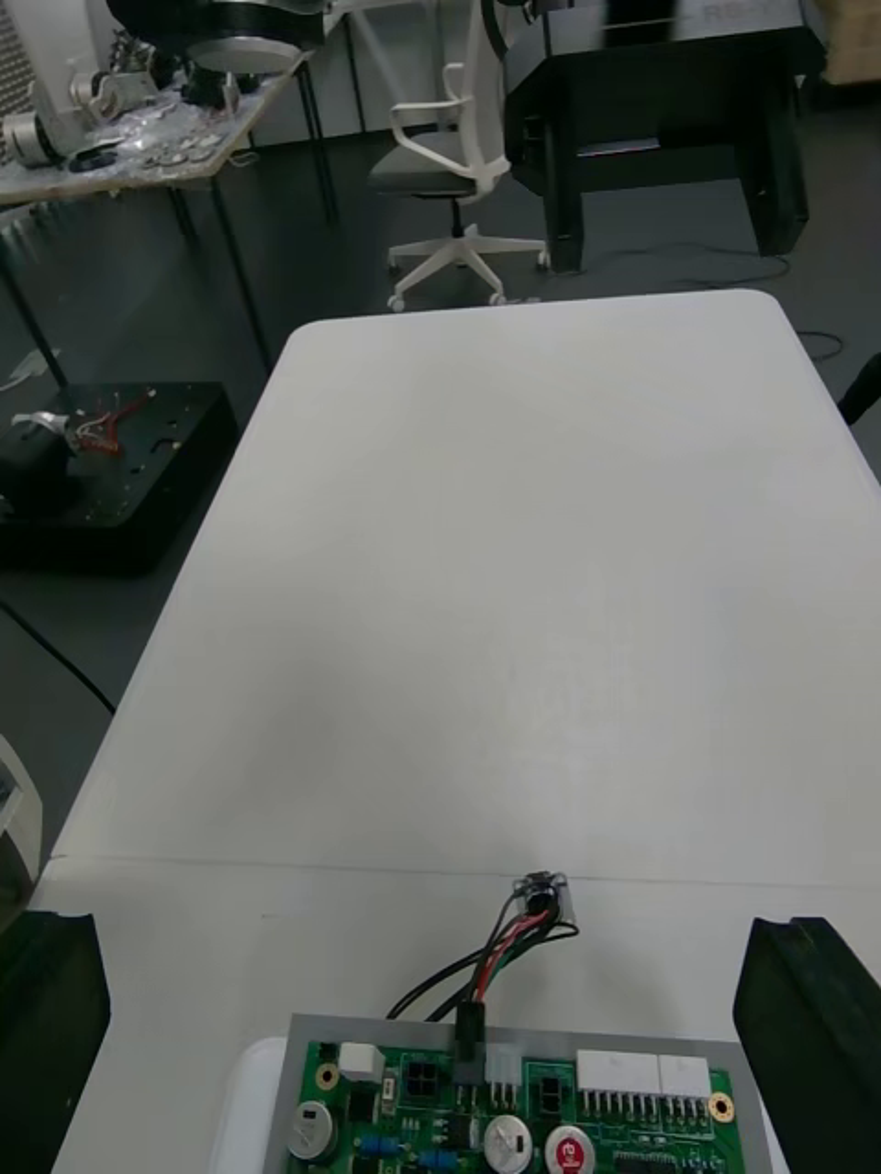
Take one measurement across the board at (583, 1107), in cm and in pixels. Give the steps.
True size ≈ 15.8 cm
Edges: (327, 1107), (731, 1107)
Apparent size = 731 - 327 = 404 px
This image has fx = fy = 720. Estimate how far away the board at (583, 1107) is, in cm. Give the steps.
Distance = focal length × true size / apparent size = 720 × 15.8 / 404 = 28.2 cm
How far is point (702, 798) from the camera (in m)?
0.516
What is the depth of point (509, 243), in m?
2.944
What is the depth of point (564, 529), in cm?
73.5
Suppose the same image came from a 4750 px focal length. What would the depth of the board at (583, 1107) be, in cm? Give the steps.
Distance = focal length × true size / apparent size = 4750 × 15.8 / 404 = 185.8 cm
